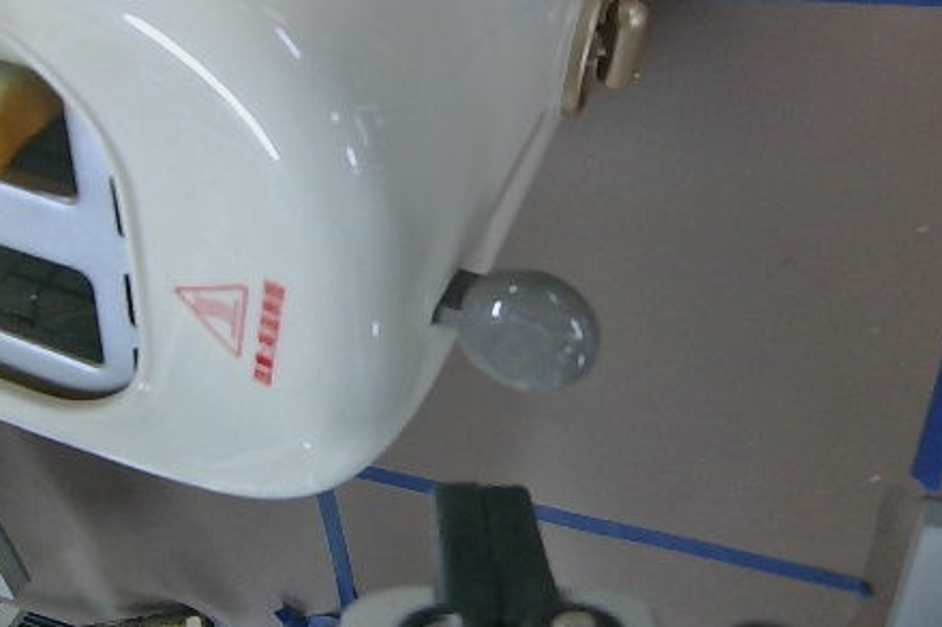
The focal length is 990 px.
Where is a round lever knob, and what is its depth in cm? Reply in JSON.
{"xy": [527, 328], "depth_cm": 16.1}
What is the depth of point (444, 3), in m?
0.164
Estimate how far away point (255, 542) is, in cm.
52.2
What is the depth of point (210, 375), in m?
0.171
